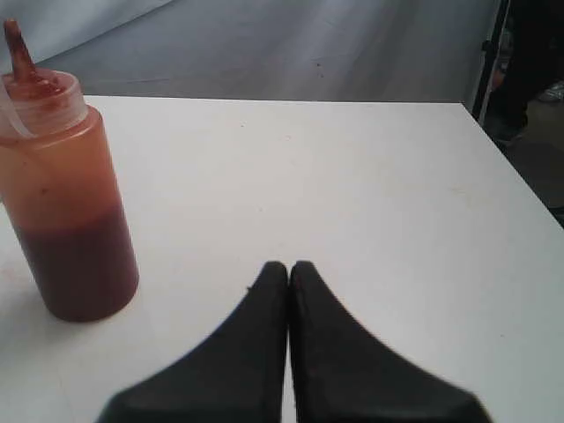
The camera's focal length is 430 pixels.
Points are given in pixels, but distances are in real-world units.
Measure the straight-line distance from point (208, 278) to point (77, 59).

approximately 1.024 meters

Is point (485, 233) less than 0.34 meters from the camera? Yes or no?

no

Could you check if point (53, 206) is closer to the camera than 0.2 meters? Yes or no?

no

Give the depth of point (499, 42) relative to the camera.

approximately 1.320 meters

Which has the larger distance to the camera, point (208, 278) or point (77, 59)?

point (77, 59)

Can you estimate how far point (498, 21) is from point (396, 307)?

approximately 1.242 meters

I want to know how far point (396, 307) is from the camera.

approximately 0.374 meters

Point (498, 21) — depth?

approximately 1.307 meters

